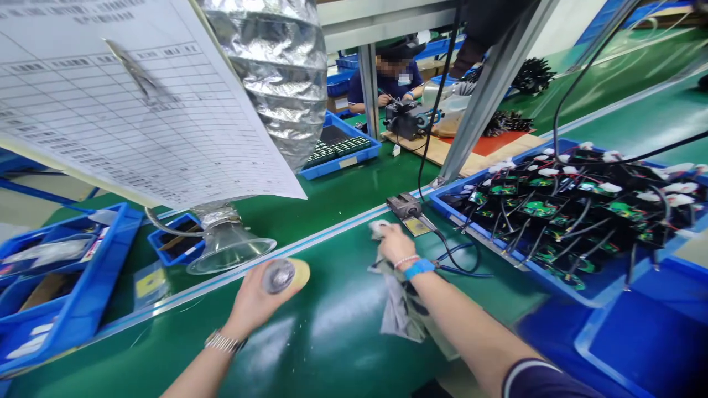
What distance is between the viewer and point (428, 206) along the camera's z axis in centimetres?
50.1

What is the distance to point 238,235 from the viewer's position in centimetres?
44.2

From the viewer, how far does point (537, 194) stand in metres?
0.376

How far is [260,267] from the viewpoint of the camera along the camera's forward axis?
0.325 metres

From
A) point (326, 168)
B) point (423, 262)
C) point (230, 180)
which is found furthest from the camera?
point (326, 168)

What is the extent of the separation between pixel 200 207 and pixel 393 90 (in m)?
1.309

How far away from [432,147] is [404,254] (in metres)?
0.622

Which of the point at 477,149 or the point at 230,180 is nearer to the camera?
the point at 230,180

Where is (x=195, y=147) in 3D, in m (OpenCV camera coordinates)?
(-0.185, -0.080, 0.196)

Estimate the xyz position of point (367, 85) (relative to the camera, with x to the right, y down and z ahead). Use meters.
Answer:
(0.034, -0.527, 0.597)

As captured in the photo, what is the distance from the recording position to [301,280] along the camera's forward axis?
336mm

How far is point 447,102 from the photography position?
27.68 inches

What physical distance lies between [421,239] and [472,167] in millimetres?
413

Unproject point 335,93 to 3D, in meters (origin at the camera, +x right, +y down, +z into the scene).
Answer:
(-0.301, -1.930, 2.345)

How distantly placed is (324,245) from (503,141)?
878 millimetres

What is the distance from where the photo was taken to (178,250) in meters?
0.542

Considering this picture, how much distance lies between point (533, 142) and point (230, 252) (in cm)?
114.4

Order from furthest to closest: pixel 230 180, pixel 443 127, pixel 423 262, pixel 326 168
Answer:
pixel 443 127 → pixel 326 168 → pixel 423 262 → pixel 230 180

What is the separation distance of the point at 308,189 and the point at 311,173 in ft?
0.313

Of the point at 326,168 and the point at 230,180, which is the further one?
the point at 326,168

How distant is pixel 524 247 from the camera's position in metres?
0.395

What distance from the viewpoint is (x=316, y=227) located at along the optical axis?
0.760 m

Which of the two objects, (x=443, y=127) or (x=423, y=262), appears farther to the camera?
(x=443, y=127)
